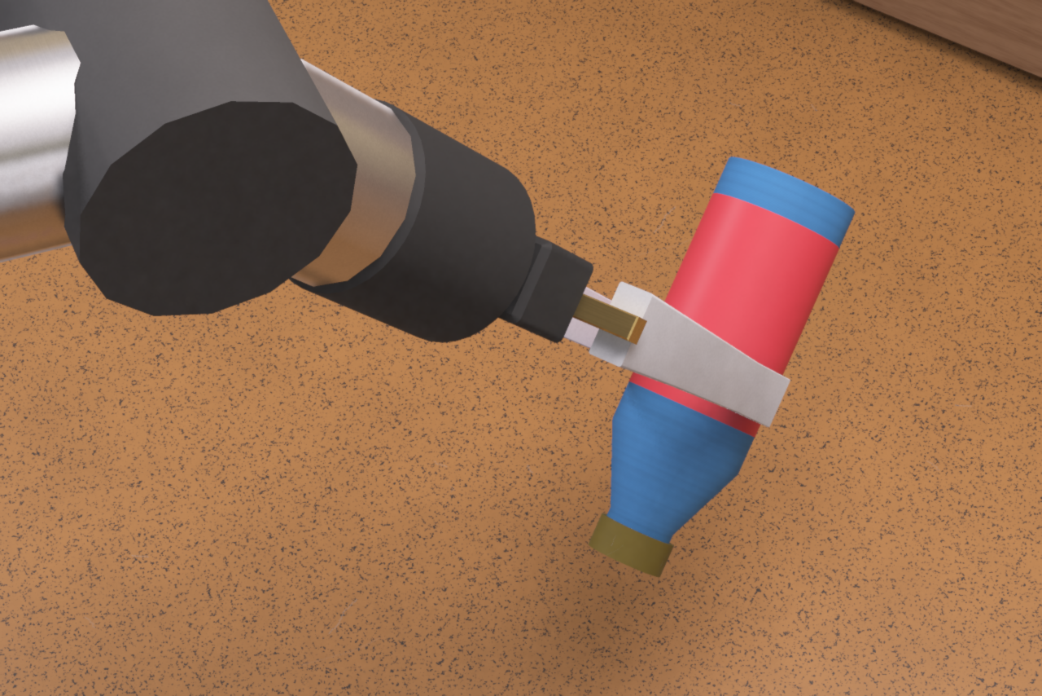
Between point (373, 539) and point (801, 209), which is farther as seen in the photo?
point (373, 539)

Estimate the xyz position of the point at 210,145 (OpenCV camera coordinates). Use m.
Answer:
(-0.077, -0.050, 0.501)

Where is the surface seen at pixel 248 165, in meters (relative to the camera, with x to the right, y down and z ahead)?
(-0.069, -0.046, 0.512)

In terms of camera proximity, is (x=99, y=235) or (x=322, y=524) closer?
(x=99, y=235)

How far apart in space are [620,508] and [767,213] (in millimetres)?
123

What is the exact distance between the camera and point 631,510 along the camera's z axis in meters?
0.757

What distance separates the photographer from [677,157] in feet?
3.492

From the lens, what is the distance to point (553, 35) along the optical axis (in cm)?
112.3

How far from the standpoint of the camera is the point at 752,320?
0.744 meters

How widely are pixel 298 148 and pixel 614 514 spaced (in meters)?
0.288

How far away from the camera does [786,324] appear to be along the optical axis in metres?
0.750

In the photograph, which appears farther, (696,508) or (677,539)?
(677,539)

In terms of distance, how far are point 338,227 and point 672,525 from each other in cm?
25.9

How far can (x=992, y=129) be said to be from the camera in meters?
1.071

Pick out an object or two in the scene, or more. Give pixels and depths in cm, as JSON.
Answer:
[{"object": "bottle", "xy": [749, 304], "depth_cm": 74.3}]

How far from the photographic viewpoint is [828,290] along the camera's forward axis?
39.65 inches

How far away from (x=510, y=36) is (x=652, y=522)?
441mm

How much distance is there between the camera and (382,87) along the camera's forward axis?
1101mm
